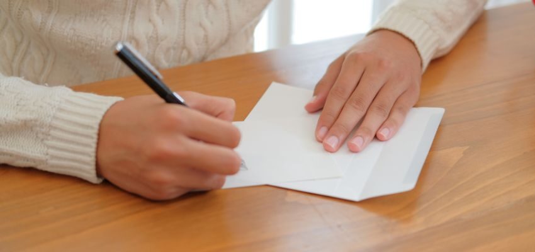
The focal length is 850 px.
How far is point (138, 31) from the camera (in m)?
0.862
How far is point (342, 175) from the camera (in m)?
0.655
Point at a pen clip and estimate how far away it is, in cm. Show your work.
Location: (138, 57)
Endpoints: (117, 42), (163, 77)
Size in the image = √((163 − 117)² + (77 − 42)²) = 58 px
Actual size ≈ 4.1 cm
Distance = focal length × actual size / size in the image = 850 × 4.1 / 58 = 60.1 cm
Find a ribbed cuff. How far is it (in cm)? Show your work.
Location: (77, 135)
Endpoints: (67, 174), (86, 93)
Size in the image = √((86 − 67)² + (174 − 93)²) = 83 px
Actual size ≈ 6.5 cm
Distance = focal length × actual size / size in the image = 850 × 6.5 / 83 = 66.6 cm
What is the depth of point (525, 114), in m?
0.739
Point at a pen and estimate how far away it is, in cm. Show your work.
Location: (150, 76)
Endpoints: (116, 43), (246, 169)
Size in the image = √((246 − 116)² + (169 − 43)²) = 181 px
Actual size ≈ 13.1 cm
Distance = focal length × actual size / size in the image = 850 × 13.1 / 181 = 61.5 cm
